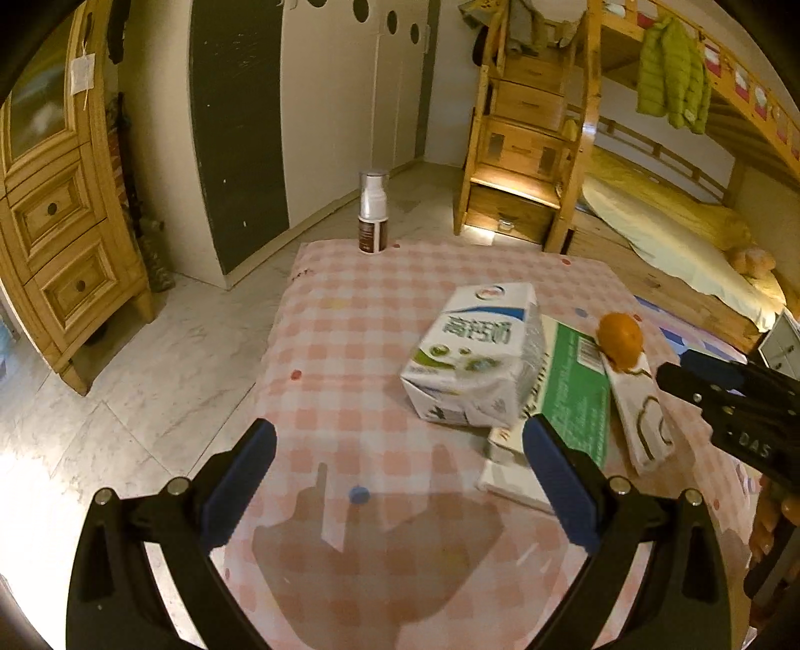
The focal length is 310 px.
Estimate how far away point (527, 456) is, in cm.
10.0
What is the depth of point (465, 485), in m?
0.166
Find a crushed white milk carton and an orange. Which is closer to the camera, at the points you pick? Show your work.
Crushed white milk carton: at (473, 369), depth ≈ 16.6 cm
Orange: at (620, 339), depth ≈ 18.7 cm
Comparison: 16.6 < 18.7
Closer to the camera: crushed white milk carton
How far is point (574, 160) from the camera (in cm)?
91.6
